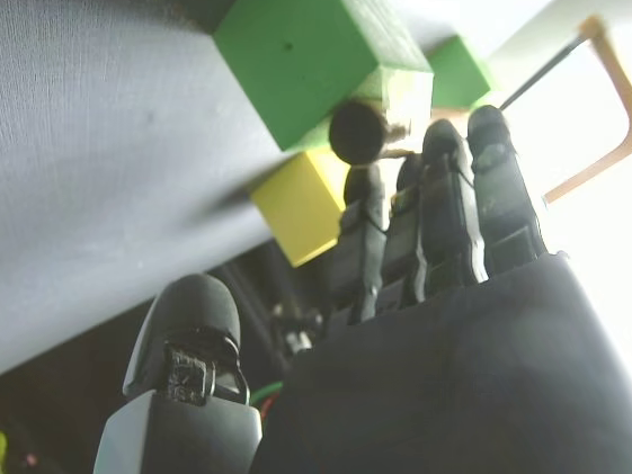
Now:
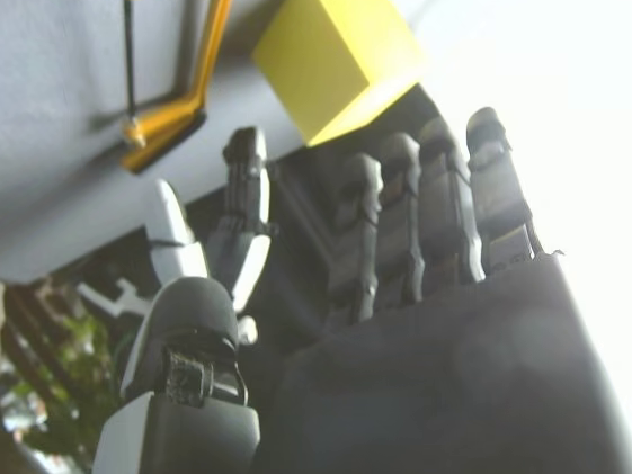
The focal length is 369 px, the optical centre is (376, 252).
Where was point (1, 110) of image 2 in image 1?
[65, 248]
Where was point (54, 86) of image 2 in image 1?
[113, 228]
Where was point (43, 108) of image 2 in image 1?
[94, 243]
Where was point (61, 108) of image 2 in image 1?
[105, 241]
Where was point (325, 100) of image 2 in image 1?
[316, 232]
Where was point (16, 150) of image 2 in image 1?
[52, 274]
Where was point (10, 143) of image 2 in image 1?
[52, 269]
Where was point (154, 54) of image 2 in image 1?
[191, 201]
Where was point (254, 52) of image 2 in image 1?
[256, 191]
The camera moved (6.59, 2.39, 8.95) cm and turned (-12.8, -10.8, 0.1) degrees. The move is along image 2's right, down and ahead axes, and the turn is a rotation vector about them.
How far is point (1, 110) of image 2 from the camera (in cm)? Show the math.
Same point in image 1: (65, 248)
Lens distortion: too large to triangulate
Depth by eye ≈ 25.5 cm
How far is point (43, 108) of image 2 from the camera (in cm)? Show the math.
Same point in image 1: (94, 243)
Lens distortion: too large to triangulate
Depth by eye ≈ 28.1 cm
